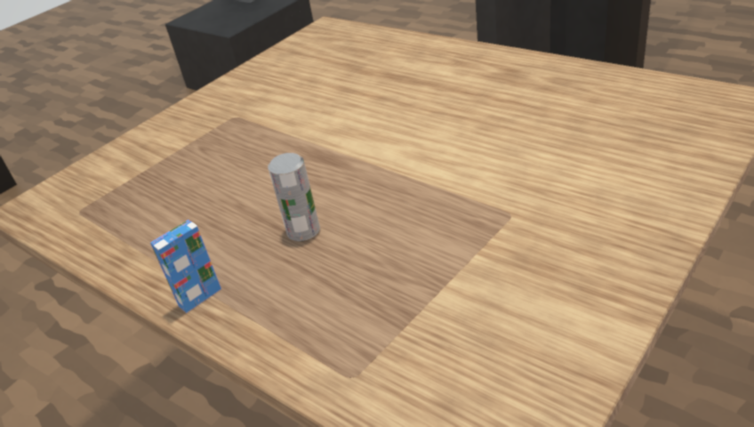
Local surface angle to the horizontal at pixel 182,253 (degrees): 90
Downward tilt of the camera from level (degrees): 37
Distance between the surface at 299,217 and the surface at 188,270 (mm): 180
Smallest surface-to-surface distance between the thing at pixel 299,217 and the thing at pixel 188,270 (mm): 132
